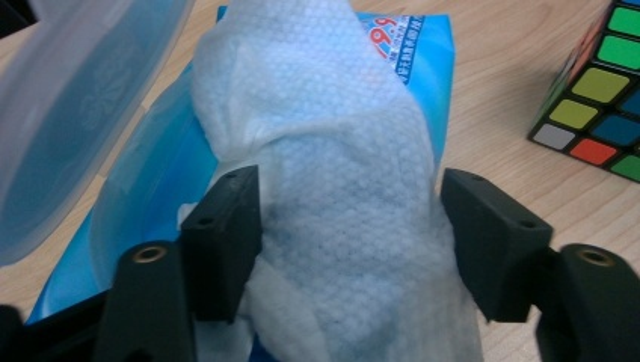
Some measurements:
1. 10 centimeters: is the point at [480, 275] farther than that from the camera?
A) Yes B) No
B
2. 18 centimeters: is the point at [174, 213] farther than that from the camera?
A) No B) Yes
A
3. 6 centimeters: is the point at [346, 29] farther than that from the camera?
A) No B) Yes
B
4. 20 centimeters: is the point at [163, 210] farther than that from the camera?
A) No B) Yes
A
